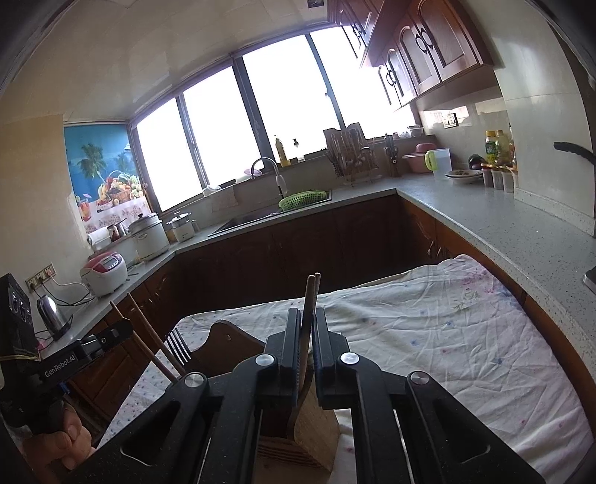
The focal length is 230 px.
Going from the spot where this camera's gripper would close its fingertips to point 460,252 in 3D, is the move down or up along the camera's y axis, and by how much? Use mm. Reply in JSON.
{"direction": "up", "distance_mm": 44}

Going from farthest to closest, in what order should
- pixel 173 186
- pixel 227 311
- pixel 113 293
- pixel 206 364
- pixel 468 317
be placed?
1. pixel 173 186
2. pixel 113 293
3. pixel 227 311
4. pixel 468 317
5. pixel 206 364

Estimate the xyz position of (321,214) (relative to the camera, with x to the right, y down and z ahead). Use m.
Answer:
(0.099, -0.211, 1.178)

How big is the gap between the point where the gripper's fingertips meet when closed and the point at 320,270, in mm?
1189

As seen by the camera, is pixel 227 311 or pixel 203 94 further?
pixel 203 94

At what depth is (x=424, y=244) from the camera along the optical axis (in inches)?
33.48

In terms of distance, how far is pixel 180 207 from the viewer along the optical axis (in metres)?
1.930

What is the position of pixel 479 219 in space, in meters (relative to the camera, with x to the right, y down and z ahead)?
(0.471, -0.097, 0.472)

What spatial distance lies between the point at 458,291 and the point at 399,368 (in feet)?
0.653

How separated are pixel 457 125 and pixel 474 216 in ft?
3.184

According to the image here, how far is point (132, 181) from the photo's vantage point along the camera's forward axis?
1734mm

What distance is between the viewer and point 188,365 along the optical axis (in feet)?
0.657

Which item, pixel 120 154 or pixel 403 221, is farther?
pixel 120 154

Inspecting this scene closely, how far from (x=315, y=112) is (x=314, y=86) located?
243 mm

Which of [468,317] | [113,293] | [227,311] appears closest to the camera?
[468,317]

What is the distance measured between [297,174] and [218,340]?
156.4 centimetres

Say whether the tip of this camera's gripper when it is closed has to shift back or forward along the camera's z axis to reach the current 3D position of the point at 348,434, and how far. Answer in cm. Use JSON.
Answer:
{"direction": "forward", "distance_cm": 7.8}

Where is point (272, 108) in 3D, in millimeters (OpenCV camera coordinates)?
(-252, -1216, 1605)

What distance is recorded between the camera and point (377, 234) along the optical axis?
3.888 ft

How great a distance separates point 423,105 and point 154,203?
265.3cm

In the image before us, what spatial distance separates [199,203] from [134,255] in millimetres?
728

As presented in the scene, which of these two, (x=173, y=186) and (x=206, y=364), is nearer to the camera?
(x=206, y=364)

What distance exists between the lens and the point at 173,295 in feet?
4.184

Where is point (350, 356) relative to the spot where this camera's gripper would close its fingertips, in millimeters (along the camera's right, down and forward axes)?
(16, 0, -53)

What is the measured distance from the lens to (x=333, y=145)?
4.430 ft

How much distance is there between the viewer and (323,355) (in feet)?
0.260

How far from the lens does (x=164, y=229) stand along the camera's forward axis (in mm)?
1692
